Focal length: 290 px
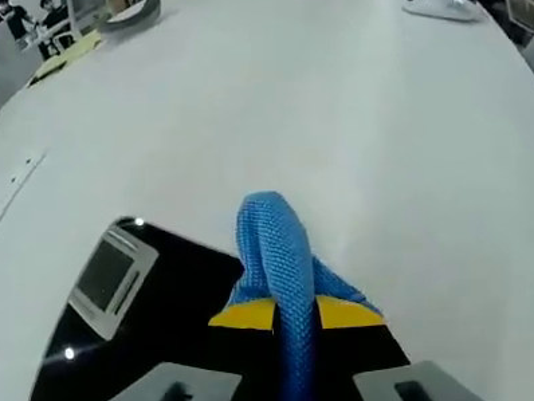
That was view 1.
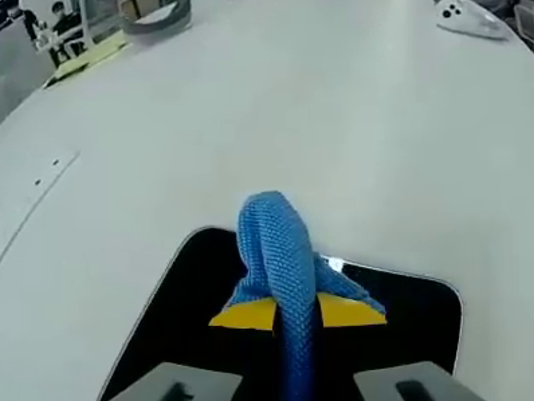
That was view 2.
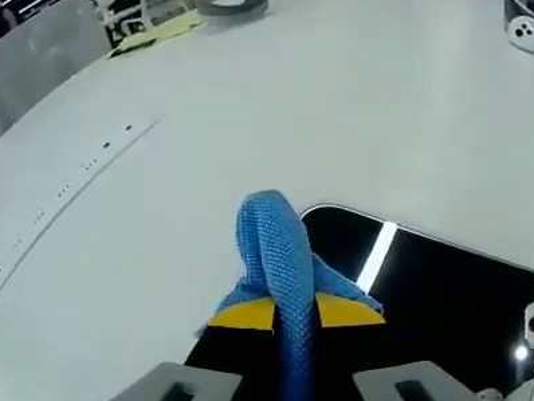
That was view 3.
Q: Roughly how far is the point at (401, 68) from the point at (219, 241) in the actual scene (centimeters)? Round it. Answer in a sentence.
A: Taking depth into account, the point at (401, 68) and the point at (219, 241) are 27 centimetres apart.
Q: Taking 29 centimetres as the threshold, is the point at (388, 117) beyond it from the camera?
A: No.
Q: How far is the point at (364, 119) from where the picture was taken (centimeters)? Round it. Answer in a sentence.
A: The z-distance from the camera to the point at (364, 119) is 22 centimetres.
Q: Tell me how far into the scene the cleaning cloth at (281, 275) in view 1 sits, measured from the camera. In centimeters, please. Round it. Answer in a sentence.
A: Along the camera's viewing axis, the cleaning cloth at (281, 275) in view 1 is 11 centimetres out.
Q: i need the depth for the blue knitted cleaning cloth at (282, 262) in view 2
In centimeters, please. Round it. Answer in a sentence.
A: The blue knitted cleaning cloth at (282, 262) in view 2 is at a depth of 11 centimetres.
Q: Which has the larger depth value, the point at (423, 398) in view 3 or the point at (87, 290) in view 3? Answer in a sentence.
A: Of the pair the point at (423, 398) in view 3 and the point at (87, 290) in view 3, the one farther out is the point at (87, 290) in view 3.
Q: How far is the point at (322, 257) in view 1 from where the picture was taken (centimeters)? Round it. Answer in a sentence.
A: From where the picture was taken, the point at (322, 257) in view 1 is about 15 centimetres away.
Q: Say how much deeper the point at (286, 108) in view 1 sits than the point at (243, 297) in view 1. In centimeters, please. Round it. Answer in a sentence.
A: From the camera, the point at (286, 108) in view 1 is more distant than the point at (243, 297) in view 1 by 11 centimetres.
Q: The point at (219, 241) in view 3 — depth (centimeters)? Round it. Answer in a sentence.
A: Measured from the camera, the point at (219, 241) in view 3 is 17 centimetres away.
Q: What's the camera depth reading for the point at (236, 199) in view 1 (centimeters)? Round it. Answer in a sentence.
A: The depth of the point at (236, 199) in view 1 is 18 centimetres.
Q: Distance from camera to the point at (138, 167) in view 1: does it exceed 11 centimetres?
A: Yes.
